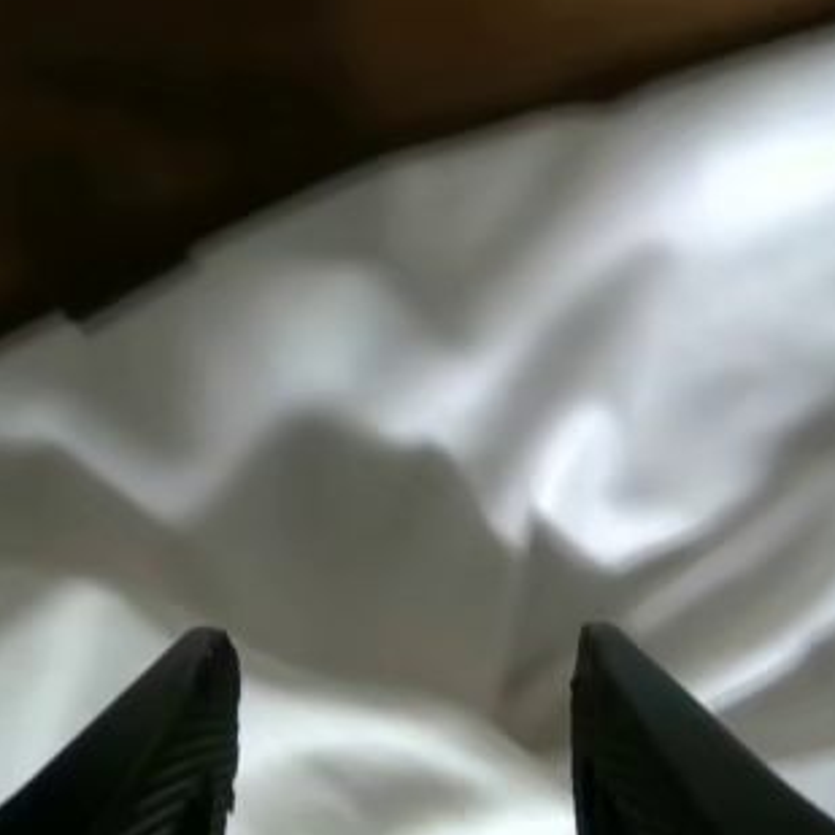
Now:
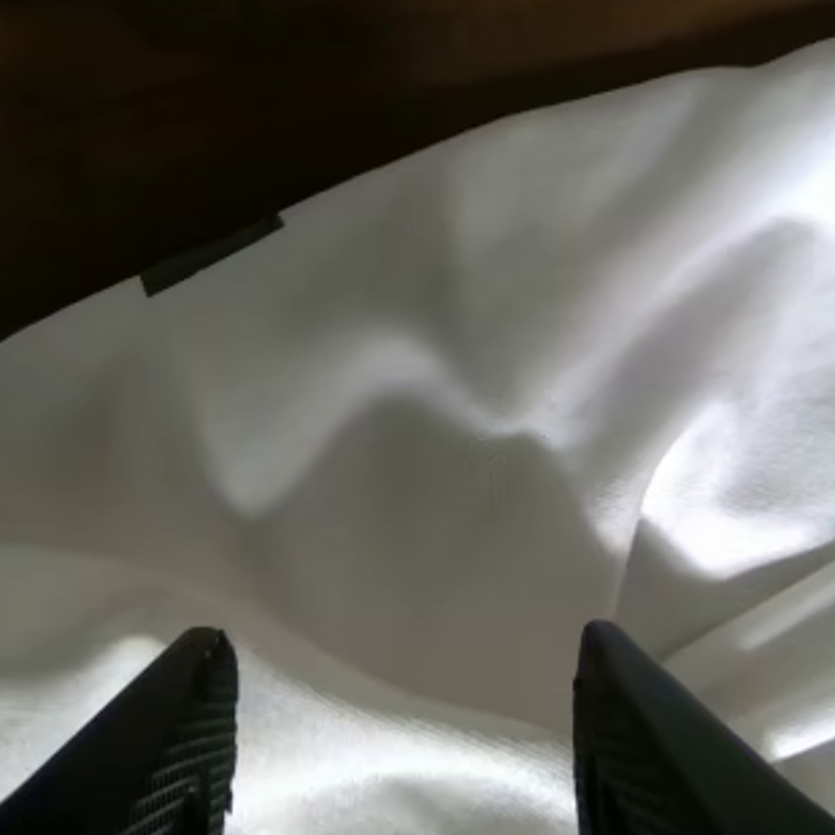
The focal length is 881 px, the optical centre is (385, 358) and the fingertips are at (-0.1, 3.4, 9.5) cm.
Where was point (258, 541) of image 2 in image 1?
[185, 550]
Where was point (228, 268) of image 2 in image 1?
[151, 308]
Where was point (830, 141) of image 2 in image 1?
[678, 171]
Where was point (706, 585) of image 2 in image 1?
[601, 573]
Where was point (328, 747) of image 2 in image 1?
[251, 731]
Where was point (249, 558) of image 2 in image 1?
[179, 558]
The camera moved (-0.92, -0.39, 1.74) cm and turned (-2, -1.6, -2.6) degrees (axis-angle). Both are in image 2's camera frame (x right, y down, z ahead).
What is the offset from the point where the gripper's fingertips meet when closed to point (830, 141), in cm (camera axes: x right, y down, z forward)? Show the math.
Match in image 1: (678, 171)
Lens distortion: small
Corrected for the turn = (678, 171) rotated by (2, 1.6, 2.6) degrees = (717, 151)
Disparity in x = 717 - 830 = -113 px
Pixels from centre = 717 - 385 = 332 px
Depth = (focal length × move right - pixels from centre × move ahead) / disparity = (881 × (-0.92) - 332 × 1.74) / (-113) = (-810.52 - 577.68) / (-113) = -1388.2 / (-113) = 12.3 cm
Right of the camera = (x - centre x) × depth / focal length = (830 - 385) × 12.3 / 881 = 6.2 cm
Down from the camera = (y - centre y) × depth / focal length = (141 - 358) × 12.3 / 881 = -3.0 cm
From the fingertips = (right, down, depth) - fingertips = (6.2, -3.0, 12.3) - (-0.1, 3.4, 9.5) = (6.3, -6.4, 2.8) cm
Is that point where the fingertips would close? no
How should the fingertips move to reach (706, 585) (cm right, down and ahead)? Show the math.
Match in image 1: (601, 573)
Lens distortion: small
Corrected for the turn = (601, 573) rotated by (2, 1.6, 2.6) degrees = (616, 552)
Disparity in x = 616 - 706 = -90 px
Pixels from centre = 616 - 385 = 231 px
Depth = (focal length × move right - pixels from centre × move ahead) / disparity = (881 × (-0.92) - 231 × 1.74) / (-90) = (-810.52 - 401.94) / (-90) = -1212.46 / (-90) = 13.5 cm
Right of the camera = (x - centre x) × depth / focal length = (706 - 385) × 13.5 / 881 = 4.9 cm
Down from the camera = (y - centre y) × depth / focal length = (585 - 358) × 13.5 / 881 = 3.5 cm
From the fingertips = (right, down, depth) - fingertips = (4.9, 3.5, 13.5) - (-0.1, 3.4, 9.5) = (5.0, 0.1, 4.0) cm
Is that point where the fingertips would close? no
